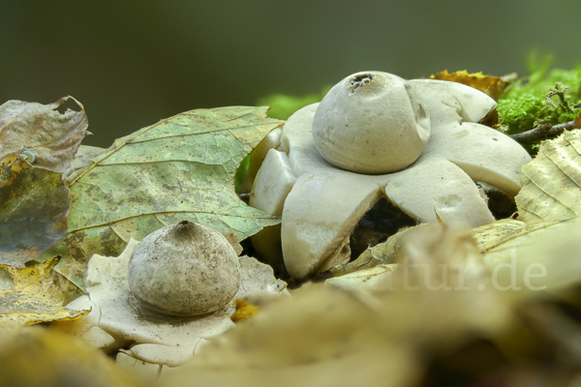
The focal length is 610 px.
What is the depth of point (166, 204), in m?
0.124
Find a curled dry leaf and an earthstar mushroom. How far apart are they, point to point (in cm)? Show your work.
Curled dry leaf: at (164, 184), depth ≈ 12.8 cm
Earthstar mushroom: at (409, 188), depth ≈ 12.1 cm
Gap across the image ≈ 5.0 cm
Depth gap = 12.8 − 12.1 = 0.7 cm
Distance = √(gap across the image² + depth gap²) = √(5.0² + 0.7²) = 5.0 cm
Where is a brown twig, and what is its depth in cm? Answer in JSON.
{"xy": [542, 132], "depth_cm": 13.9}
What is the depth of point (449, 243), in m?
0.051
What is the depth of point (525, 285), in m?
0.050
